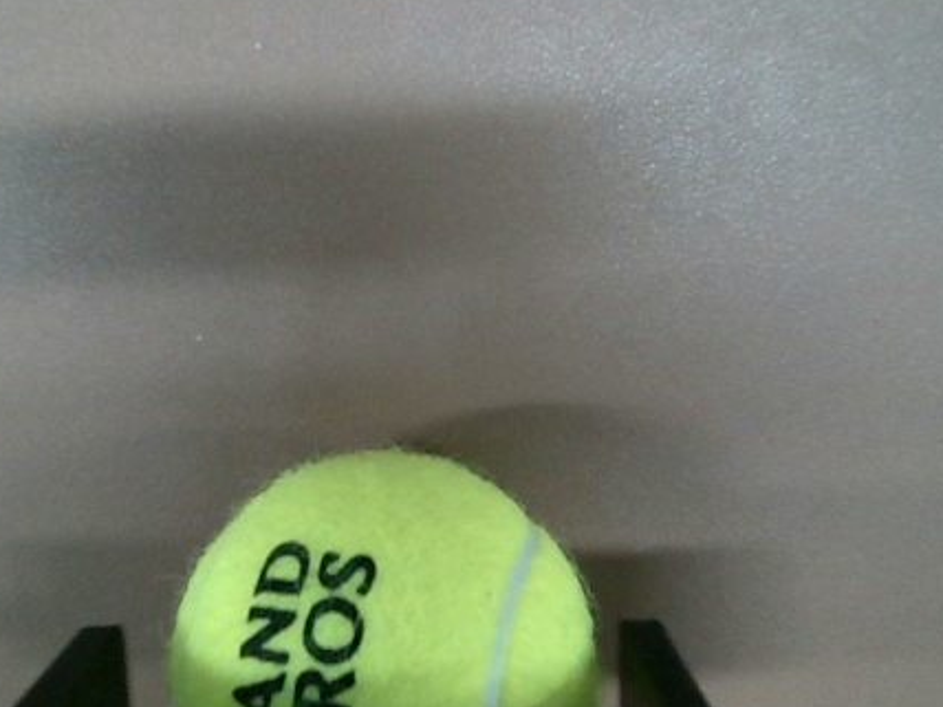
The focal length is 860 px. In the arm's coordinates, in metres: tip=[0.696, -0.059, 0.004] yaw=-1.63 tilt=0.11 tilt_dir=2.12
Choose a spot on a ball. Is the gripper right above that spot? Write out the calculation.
Ball: pixel (384, 646)
Spot straight below the gripper: (373, 641)
Error right in the picture ≈ 0.009 m
Error up in the picture ≈ 0.028 m
Picture right, in the arm's axes = (cos(yaw), sin(yaw)) = (cos(-1.63), sin(-1.63)) = (-0.059, -0.998)
Picture up, in the arm's axes = (-sin(yaw), cos(yaw)) = (0.998, -0.059)
Move = error right × picture right + error up × picture up = 0.009 × (-0.059, -0.998) + 0.028 × (0.998, -0.059) = (0.027, -0.011) m
Target = tip + move = (0.696, -0.059) + (0.027, -0.011) = (0.723, -0.070) m
Length of the move = √(0.027² + (-0.011)²) = 0.029 m
Lined up (within 0.02 m)? 0.029 ≥ 0.02, so no
